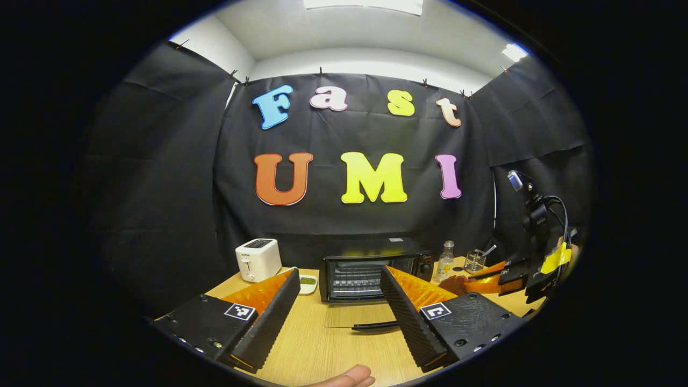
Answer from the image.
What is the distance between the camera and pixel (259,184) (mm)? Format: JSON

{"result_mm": 759}

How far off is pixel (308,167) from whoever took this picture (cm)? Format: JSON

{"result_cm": 79}

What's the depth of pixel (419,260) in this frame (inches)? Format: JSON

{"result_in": 16}

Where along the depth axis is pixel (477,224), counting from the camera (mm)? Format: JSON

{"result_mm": 778}

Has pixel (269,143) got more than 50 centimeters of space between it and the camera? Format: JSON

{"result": true}

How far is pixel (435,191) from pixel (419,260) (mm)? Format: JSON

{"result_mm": 533}

